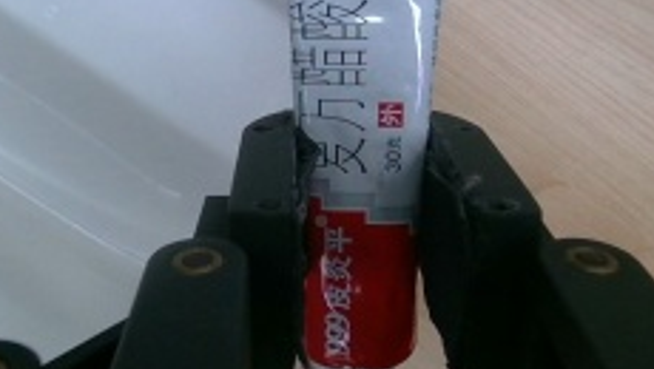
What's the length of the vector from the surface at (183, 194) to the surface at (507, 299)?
That's roughly 20.4 cm.
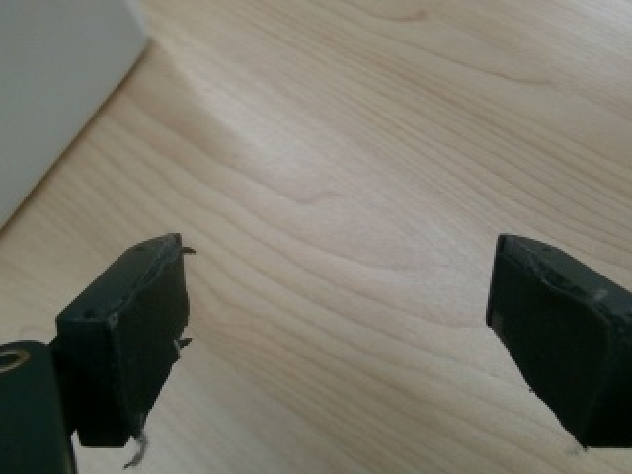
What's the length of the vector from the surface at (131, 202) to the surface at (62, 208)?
That's roughly 3.3 cm.
